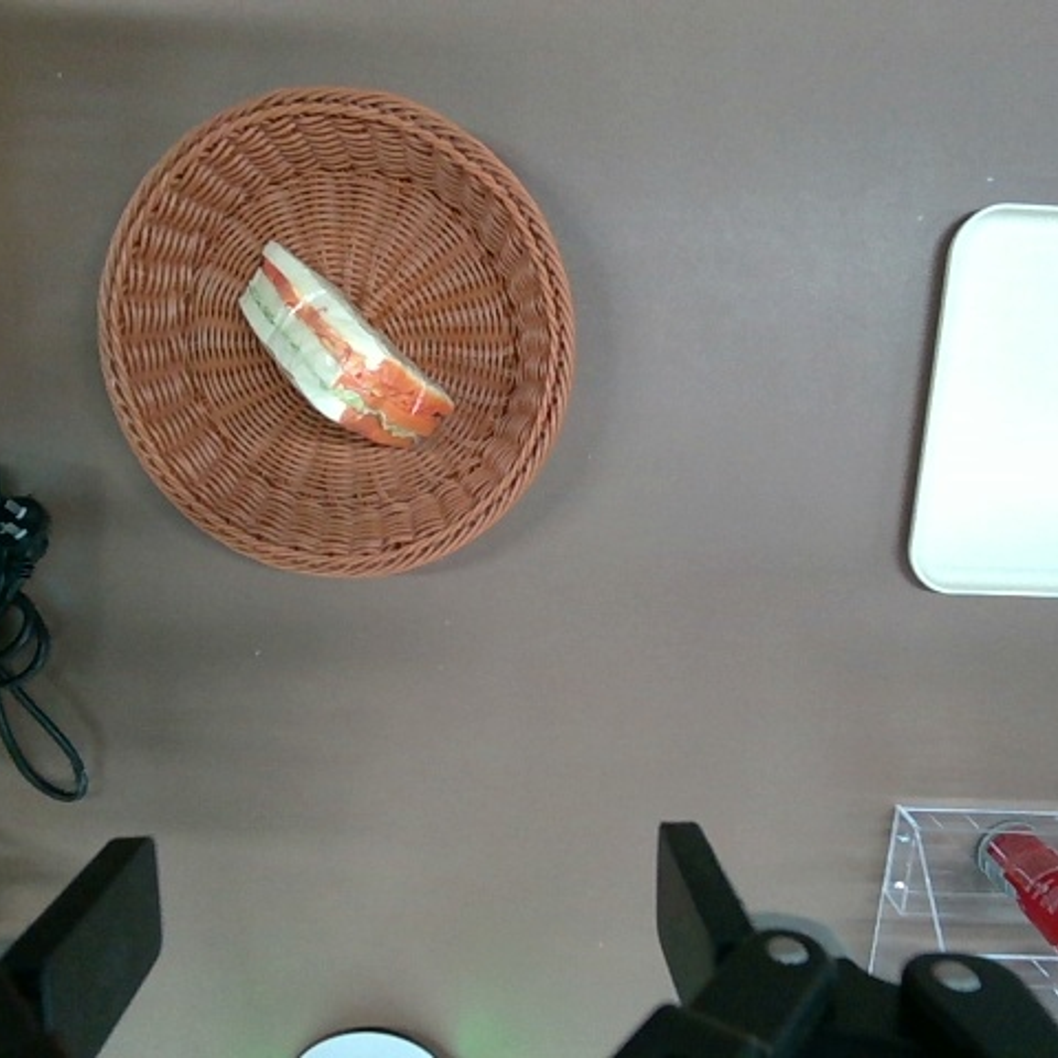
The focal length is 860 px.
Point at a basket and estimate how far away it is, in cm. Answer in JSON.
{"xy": [488, 439], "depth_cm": 58.1}
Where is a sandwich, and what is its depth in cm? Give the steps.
Location: (342, 353)
Endpoints: (251, 280), (420, 438)
Size in the image = √((420 - 251)² + (438 - 280)²) = 231 px
True size ≈ 14.3 cm
Depth = focal length × true size / size in the image = 860 × 14.3 / 231 = 53.2 cm
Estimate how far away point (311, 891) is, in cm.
66.4
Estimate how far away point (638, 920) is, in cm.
67.2
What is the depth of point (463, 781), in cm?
64.7
